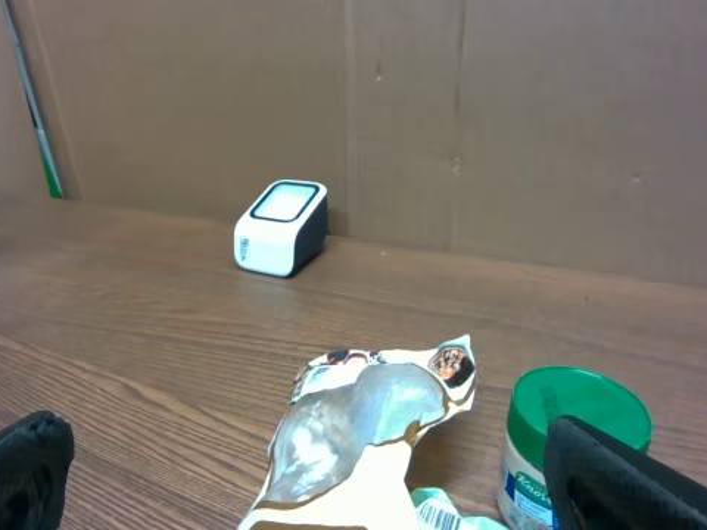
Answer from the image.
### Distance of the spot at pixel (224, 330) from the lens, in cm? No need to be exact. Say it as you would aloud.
Forty-eight centimetres.

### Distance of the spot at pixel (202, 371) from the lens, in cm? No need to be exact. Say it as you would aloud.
Forty-two centimetres.

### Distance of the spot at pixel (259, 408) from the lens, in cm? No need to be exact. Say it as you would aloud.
Thirty-seven centimetres.

